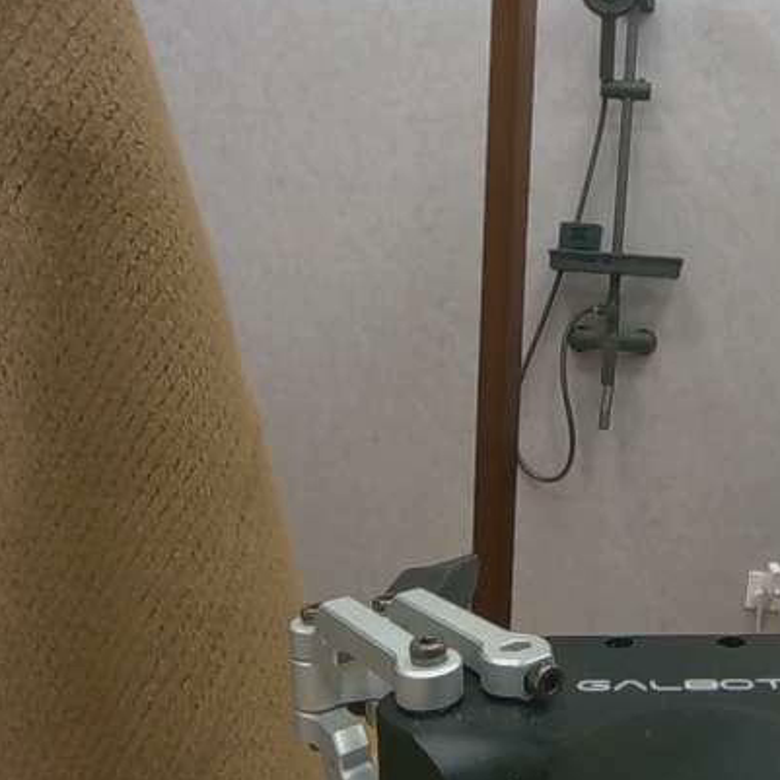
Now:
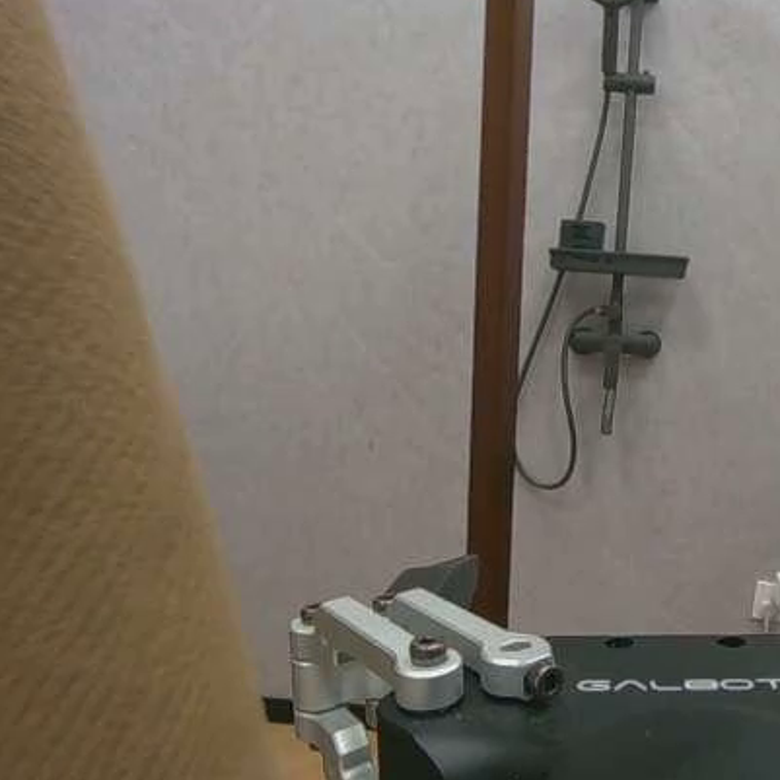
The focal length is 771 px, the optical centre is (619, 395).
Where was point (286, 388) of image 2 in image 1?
[294, 384]
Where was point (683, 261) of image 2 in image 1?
[678, 262]
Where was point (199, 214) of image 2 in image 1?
[209, 217]
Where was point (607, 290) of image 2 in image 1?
[605, 290]
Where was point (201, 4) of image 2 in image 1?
[211, 13]
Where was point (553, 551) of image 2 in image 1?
[552, 543]
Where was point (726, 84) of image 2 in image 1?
[719, 91]
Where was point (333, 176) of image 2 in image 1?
[339, 179]
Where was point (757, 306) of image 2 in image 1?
[750, 305]
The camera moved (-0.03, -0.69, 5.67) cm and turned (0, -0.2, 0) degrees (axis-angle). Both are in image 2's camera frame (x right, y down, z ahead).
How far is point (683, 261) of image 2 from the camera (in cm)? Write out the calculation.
Match in image 1: (678, 262)
Lens distortion: small
Corrected for the turn = (678, 262) rotated by (0, 0.2, 0) degrees = (681, 262)
Parallax in x = 681 - 683 = -2 px, too small to triangulate
Depth by eye ≈ 155.8 cm
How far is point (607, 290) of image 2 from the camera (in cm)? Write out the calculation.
Match in image 1: (605, 290)
Lens distortion: small
Corrected for the turn = (605, 290) rotated by (0, 0.2, 0) degrees = (608, 290)
Parallax in x = 608 - 607 = 1 px, too small to triangulate
Depth by eye ≈ 163.9 cm
